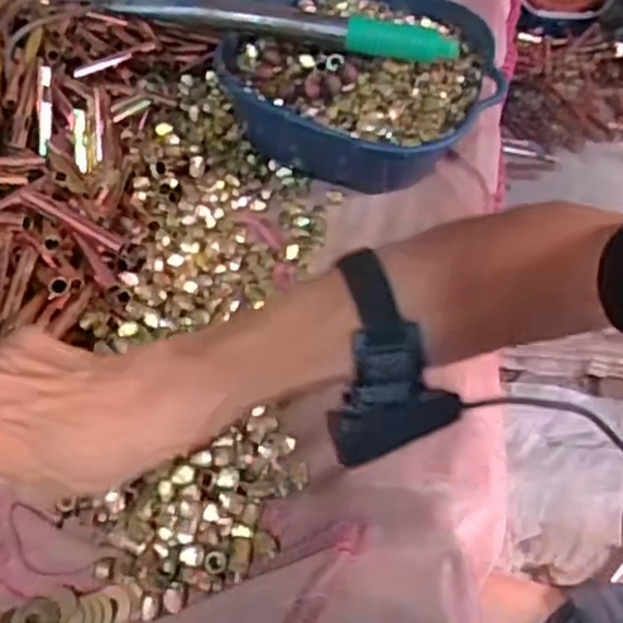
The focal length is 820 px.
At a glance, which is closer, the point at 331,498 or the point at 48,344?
the point at 48,344

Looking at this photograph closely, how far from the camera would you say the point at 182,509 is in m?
0.483

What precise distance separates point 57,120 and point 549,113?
1081 mm

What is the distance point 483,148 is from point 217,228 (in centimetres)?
27.2

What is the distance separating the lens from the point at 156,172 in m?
0.646

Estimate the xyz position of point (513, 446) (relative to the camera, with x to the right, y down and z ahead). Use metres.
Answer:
(0.250, 0.166, 1.062)

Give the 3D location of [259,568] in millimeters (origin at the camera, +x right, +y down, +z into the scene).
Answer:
(-30, 144, 477)

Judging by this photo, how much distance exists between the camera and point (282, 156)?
683mm

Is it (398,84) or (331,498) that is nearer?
(331,498)

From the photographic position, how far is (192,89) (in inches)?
28.66

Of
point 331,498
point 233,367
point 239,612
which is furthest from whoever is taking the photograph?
point 331,498

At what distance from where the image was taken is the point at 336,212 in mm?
667

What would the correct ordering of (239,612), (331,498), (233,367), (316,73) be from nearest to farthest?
(233,367)
(239,612)
(331,498)
(316,73)

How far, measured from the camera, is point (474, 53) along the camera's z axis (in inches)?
27.31

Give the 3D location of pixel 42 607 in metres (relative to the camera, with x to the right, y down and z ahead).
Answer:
(-0.152, 0.166, 0.466)

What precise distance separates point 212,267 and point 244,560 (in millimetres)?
228

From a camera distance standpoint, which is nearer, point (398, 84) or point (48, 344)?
point (48, 344)

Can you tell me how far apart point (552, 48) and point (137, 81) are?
1155 mm

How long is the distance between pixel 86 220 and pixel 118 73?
189 mm

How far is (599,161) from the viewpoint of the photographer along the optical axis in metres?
1.420

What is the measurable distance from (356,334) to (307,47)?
1.047ft

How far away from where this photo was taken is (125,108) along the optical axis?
650 millimetres

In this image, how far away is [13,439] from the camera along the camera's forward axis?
392mm
